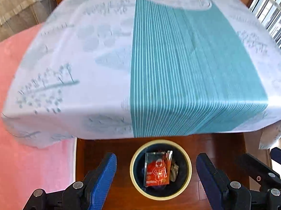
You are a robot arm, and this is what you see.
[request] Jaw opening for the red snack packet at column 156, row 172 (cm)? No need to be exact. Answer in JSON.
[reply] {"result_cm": 11}
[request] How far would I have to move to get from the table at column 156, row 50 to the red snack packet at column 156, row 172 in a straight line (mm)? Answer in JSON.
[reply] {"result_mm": 500}
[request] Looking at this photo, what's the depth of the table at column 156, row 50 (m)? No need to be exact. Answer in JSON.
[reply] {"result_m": 0.21}
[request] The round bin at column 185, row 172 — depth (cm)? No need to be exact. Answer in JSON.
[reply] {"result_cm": 59}
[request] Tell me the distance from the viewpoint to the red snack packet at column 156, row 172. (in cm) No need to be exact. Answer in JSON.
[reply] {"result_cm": 59}
